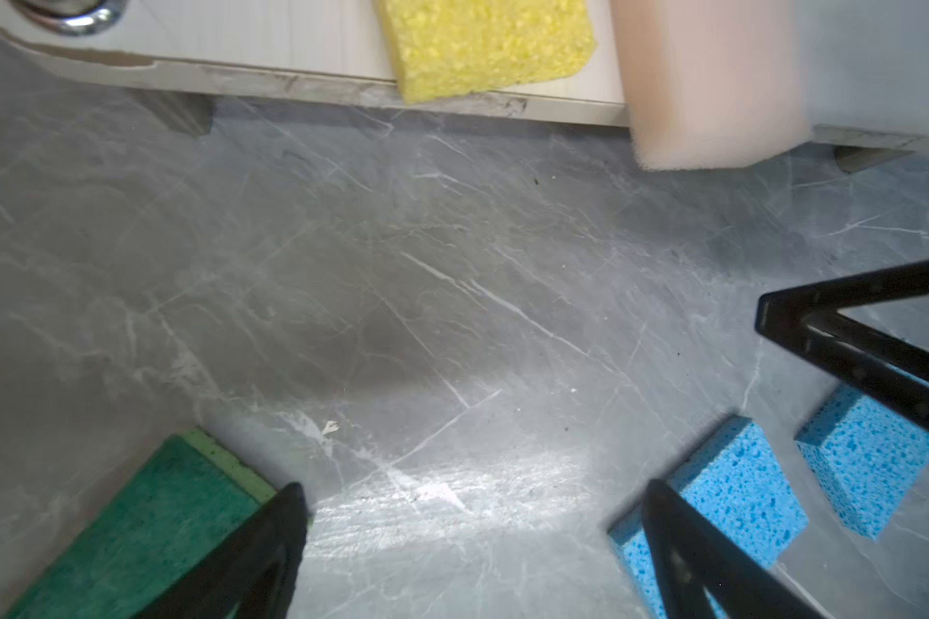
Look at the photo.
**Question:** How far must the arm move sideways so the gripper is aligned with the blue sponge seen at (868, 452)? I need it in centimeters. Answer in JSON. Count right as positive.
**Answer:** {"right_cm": 27.2}

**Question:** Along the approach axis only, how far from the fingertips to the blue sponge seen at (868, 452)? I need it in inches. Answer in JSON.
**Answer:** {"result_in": 4.3}

